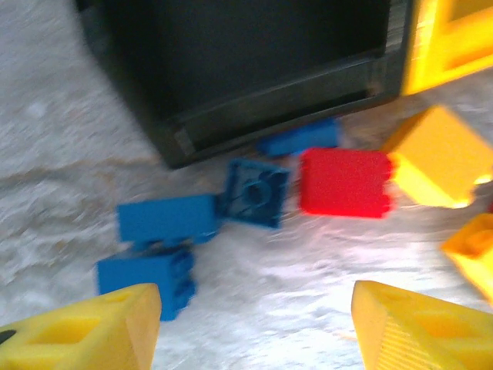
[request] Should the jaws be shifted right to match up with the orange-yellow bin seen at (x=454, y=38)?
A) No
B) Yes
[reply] B) Yes
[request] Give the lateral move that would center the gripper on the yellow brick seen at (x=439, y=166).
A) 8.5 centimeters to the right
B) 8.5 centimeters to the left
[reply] A) 8.5 centimeters to the right
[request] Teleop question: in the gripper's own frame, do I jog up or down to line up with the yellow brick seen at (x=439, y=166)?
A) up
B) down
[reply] A) up
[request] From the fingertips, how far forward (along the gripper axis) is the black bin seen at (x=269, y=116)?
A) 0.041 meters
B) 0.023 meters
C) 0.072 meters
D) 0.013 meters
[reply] C) 0.072 meters
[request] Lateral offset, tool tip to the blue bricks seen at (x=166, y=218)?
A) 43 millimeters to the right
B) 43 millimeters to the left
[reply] B) 43 millimeters to the left
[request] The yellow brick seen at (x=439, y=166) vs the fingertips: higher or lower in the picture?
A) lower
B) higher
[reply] B) higher
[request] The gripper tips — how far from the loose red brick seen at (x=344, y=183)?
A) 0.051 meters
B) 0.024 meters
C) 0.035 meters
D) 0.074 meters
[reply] D) 0.074 meters
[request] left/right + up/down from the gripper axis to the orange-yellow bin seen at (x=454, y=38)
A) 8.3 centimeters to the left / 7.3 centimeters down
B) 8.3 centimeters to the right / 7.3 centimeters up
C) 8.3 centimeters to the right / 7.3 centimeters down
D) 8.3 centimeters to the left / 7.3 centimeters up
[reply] B) 8.3 centimeters to the right / 7.3 centimeters up
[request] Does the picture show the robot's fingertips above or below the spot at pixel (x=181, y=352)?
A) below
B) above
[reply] B) above
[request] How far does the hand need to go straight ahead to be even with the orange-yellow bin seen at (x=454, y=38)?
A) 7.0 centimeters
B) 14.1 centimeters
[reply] A) 7.0 centimeters
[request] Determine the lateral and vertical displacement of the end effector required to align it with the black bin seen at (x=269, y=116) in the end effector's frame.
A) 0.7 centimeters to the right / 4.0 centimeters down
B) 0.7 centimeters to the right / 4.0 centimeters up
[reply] B) 0.7 centimeters to the right / 4.0 centimeters up
